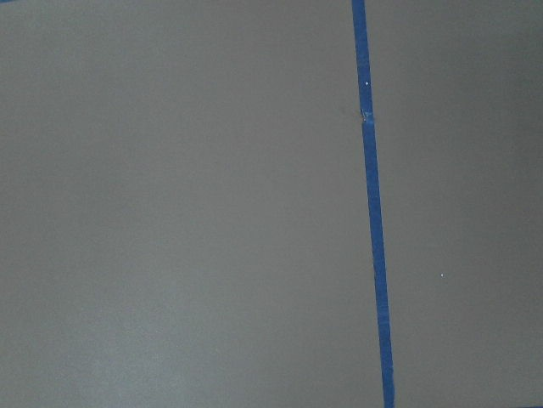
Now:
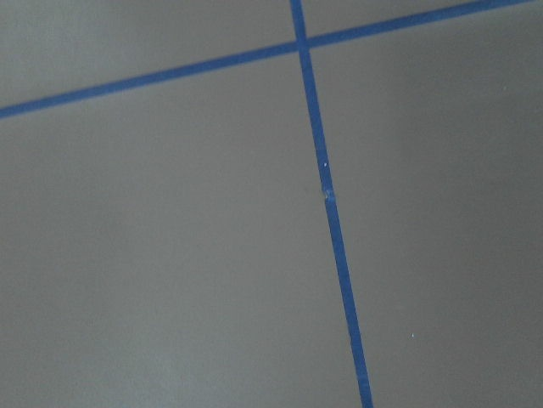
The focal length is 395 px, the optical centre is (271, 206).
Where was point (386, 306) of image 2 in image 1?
[416, 242]
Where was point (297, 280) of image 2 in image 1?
[324, 208]
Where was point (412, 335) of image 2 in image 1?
[440, 274]
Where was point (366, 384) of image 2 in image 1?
[386, 322]
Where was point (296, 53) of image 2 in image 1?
out of view
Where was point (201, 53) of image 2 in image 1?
out of view
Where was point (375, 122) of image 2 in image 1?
[426, 39]
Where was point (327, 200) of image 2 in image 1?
[364, 123]
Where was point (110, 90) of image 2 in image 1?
out of view
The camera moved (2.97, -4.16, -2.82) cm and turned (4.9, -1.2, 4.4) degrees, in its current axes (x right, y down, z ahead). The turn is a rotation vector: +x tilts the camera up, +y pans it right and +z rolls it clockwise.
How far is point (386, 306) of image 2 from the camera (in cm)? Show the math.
In image 1: (416, 242)
Lens distortion: small
With the camera's turn undone = (416, 242) rotated by (-4.9, 1.2, -4.4) degrees = (431, 265)
Disparity in x = 431 - 386 = 45 px
Pixels from centre = 431 - 271 = 160 px
Depth = (focal length × move right - pixels from centre × move ahead) / disparity = (395 × 2.97 - 160 × (-2.82)) / 45 = (1173.15 - (-451.2)) / 45 = 1624.35 / 45 = 36.1 cm
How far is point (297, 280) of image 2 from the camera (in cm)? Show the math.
In image 1: (324, 208)
Lens distortion: small
With the camera's turn undone = (324, 208) rotated by (-4.9, 1.2, -4.4) degrees = (334, 237)
Disparity in y = 237 - 280 = -43 px
Pixels from centre = 237 - 206 = 31 px
Depth = (focal length × move down - pixels from centre × move ahead) / disparity = (395 × (-4.16) - 31 × (-2.82)) / (-43) = (-1643.2 - (-87.42)) / (-43) = -1555.78 / (-43) = 36.2 cm
